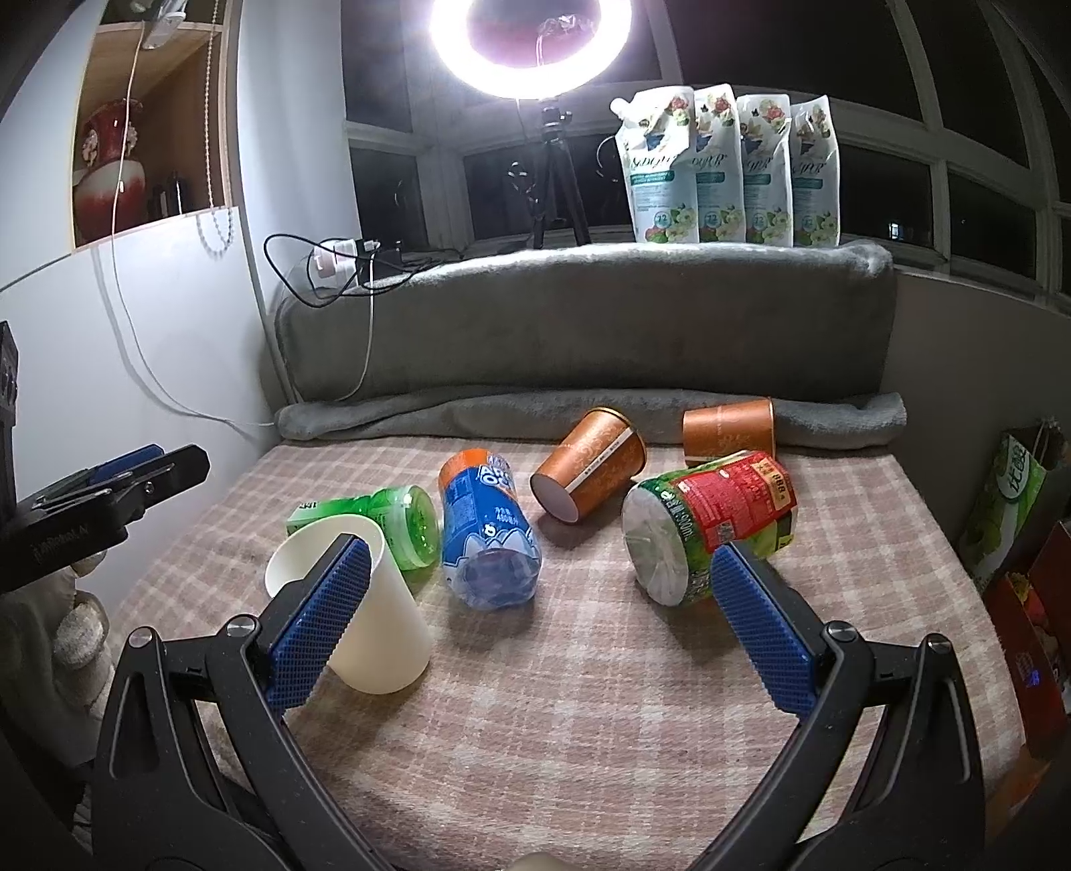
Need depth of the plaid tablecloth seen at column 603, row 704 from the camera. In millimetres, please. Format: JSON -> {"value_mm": 189}
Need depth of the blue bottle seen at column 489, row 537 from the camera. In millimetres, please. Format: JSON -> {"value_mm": 243}
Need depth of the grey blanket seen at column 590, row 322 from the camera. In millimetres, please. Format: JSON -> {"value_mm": 433}
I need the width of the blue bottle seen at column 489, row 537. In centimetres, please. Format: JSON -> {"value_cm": 6.0}
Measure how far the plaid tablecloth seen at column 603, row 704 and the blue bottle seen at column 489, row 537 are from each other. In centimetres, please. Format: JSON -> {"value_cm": 12.2}
